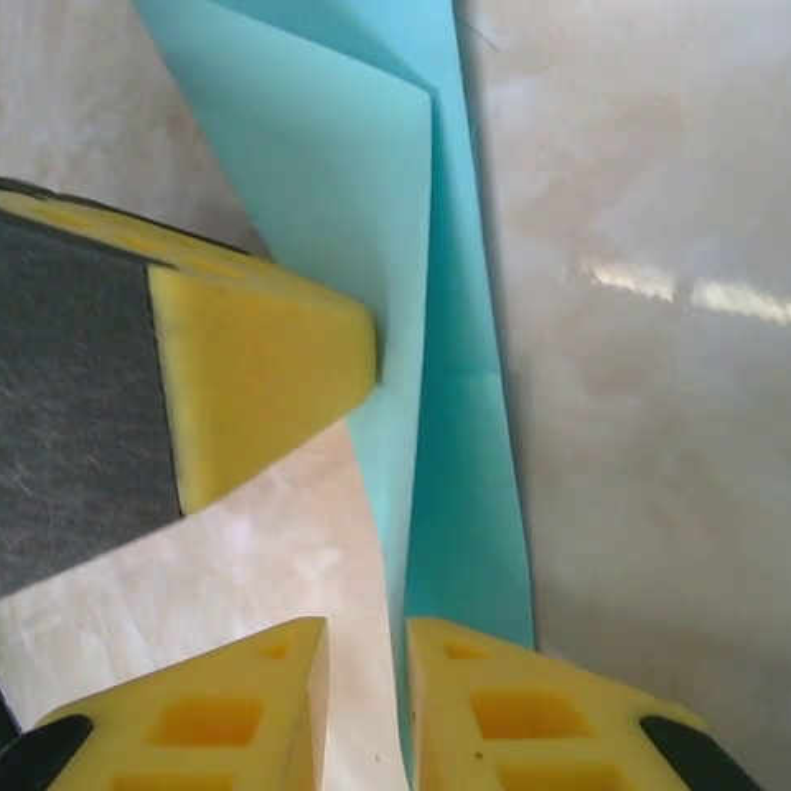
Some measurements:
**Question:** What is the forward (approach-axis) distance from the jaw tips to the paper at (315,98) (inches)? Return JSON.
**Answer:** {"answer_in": 2.2}

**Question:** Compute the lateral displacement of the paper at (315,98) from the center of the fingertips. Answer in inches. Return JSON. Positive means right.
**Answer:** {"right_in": -0.4}

